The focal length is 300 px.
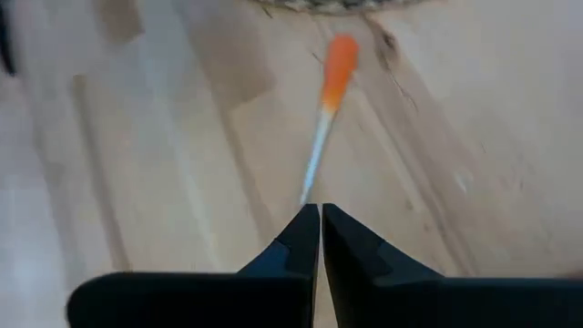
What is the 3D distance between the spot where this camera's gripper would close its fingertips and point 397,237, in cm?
6.5

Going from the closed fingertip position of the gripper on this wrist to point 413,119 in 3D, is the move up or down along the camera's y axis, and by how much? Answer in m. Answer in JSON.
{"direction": "up", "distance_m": 0.045}

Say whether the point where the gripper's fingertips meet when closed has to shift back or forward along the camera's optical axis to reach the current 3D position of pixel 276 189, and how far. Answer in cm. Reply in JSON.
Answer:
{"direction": "forward", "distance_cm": 6.0}

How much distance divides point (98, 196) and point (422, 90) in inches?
9.35

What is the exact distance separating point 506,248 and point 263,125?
144 millimetres

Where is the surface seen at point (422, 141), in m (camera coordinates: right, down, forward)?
(0.069, -0.014, 0.158)

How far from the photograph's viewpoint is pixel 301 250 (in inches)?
2.67

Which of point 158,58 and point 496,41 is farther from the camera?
point 158,58

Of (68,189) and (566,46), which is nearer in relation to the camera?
(566,46)

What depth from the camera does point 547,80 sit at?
0.15m

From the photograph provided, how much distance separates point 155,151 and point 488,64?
0.691 ft

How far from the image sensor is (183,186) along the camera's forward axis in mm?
184

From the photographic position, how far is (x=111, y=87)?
240mm

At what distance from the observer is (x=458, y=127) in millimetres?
156

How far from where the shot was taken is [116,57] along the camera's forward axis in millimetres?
245

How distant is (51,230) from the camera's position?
0.23 m

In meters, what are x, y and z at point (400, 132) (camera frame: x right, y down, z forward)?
(0.058, -0.019, 0.161)

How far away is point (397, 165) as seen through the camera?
159 mm

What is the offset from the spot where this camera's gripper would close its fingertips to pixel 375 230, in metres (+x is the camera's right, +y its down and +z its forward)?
(0.033, 0.014, 0.047)

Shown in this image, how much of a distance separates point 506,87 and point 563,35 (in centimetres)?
3.9

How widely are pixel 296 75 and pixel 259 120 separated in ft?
0.12

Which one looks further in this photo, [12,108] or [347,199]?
[12,108]

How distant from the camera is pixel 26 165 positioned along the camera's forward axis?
0.799ft

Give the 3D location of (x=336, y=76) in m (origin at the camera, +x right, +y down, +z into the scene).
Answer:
(0.025, -0.054, 0.173)

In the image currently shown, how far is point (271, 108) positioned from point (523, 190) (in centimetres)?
14.2
